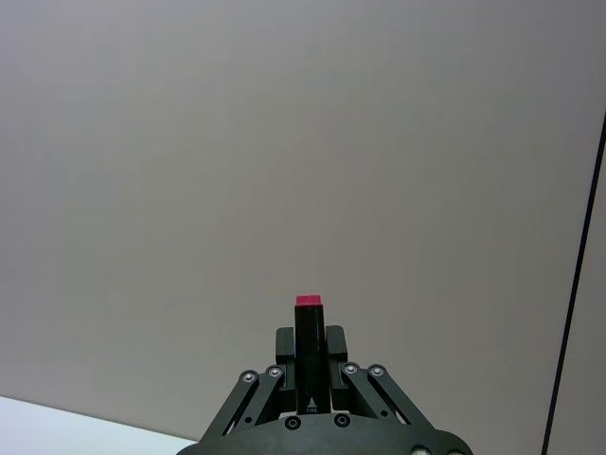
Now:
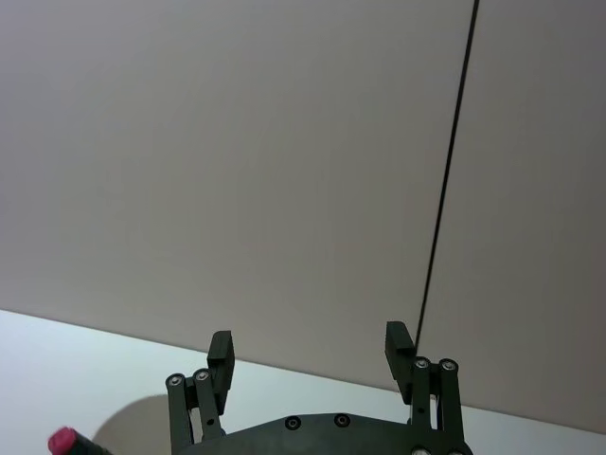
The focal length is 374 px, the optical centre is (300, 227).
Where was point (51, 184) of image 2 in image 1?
[88, 249]
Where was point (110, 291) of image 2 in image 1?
[142, 370]
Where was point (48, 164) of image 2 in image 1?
[88, 227]
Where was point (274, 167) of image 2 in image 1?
[348, 235]
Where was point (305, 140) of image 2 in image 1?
[386, 207]
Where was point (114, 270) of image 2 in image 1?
[149, 346]
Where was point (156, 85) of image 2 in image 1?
[220, 146]
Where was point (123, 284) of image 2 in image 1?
[158, 362]
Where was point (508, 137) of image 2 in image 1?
out of view
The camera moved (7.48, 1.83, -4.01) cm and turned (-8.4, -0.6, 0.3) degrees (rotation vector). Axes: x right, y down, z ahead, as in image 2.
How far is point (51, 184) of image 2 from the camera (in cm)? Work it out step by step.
In image 1: (88, 249)
Lens distortion: small
Corrected for the turn = (88, 249) rotated by (8.4, 0.6, -0.3) degrees = (93, 195)
Disparity in x = 93 − 51 = 42 px
Pixels from centre = 93 − 300 = -207 px
Depth = (focal length × move right − pixels from centre × move ahead) ÷ disparity = (374 × 7.48 − (-207) × (-4.01)) ÷ 42 = (2797.52 − 830.07) ÷ 42 = 1967.45 ÷ 42 = 46.8 cm
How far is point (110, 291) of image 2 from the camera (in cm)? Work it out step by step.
In image 1: (142, 370)
Lens distortion: small
Corrected for the turn = (142, 370) rotated by (8.4, 0.6, -0.3) degrees = (154, 310)
Disparity in x = 154 − 110 = 44 px
Pixels from centre = 154 − 300 = -146 px
Depth = (focal length × move right − pixels from centre × move ahead) ÷ disparity = (374 × 7.48 − (-146) × (-4.01)) ÷ 44 = (2797.52 − 585.46) ÷ 44 = 2212.06 ÷ 44 = 50.3 cm
